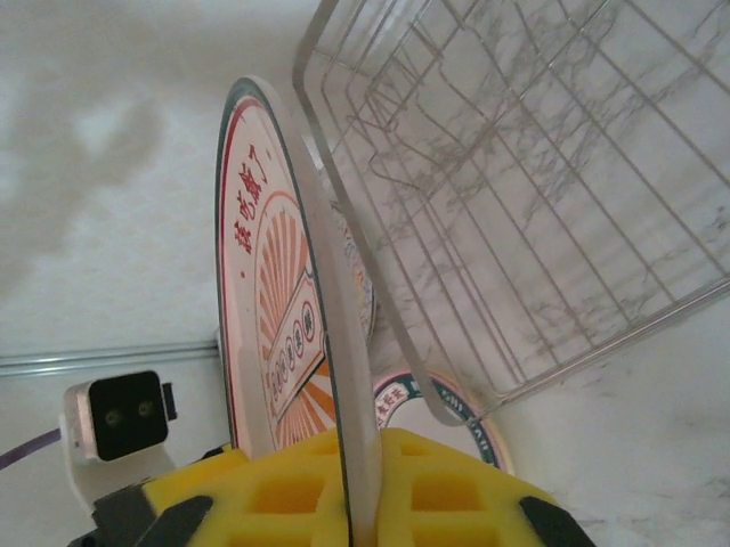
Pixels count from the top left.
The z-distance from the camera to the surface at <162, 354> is 95.1 cm.
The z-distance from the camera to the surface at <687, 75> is 29.0 cm.
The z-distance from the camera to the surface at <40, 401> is 80.4 cm.
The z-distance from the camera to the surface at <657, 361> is 30.3 cm.
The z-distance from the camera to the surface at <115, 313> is 78.3 cm.
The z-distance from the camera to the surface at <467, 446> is 41.9 cm.
